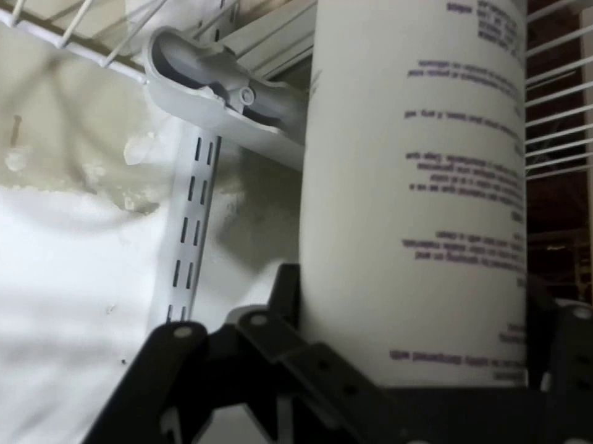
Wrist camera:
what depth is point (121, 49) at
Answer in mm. 283
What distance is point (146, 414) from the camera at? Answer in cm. 8.6
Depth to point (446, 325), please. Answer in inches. 4.6
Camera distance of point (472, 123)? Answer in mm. 128
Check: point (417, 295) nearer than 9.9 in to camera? yes
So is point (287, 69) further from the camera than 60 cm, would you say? no
